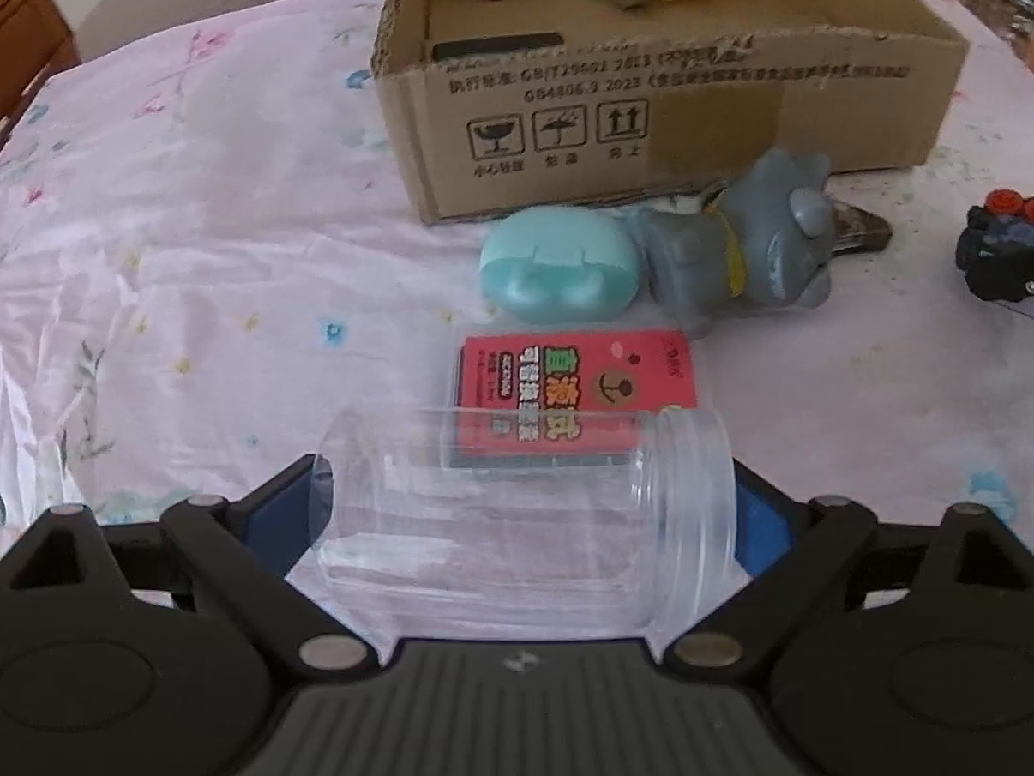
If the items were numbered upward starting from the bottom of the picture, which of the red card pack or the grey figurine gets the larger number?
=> The grey figurine.
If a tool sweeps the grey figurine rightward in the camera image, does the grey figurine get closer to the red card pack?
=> No.
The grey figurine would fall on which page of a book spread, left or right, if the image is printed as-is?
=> Right.
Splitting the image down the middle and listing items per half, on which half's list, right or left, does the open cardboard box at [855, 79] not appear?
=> Left.
